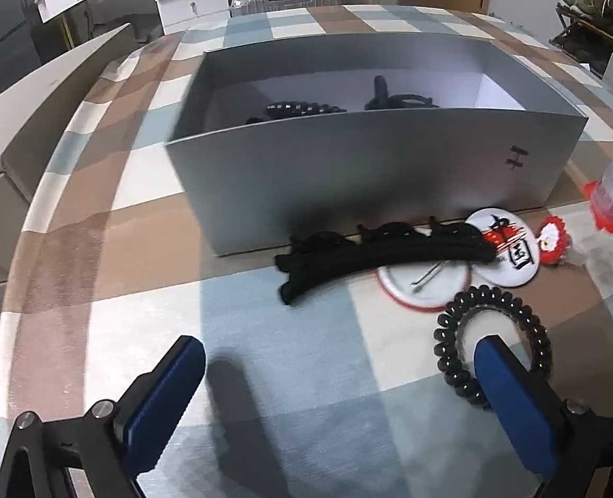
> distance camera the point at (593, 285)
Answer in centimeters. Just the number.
11.9
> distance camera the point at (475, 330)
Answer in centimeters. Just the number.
11.7
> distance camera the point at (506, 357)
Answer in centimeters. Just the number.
8.3
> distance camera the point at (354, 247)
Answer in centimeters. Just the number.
13.2
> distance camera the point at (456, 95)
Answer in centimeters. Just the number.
18.9
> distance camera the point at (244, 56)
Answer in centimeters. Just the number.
15.9
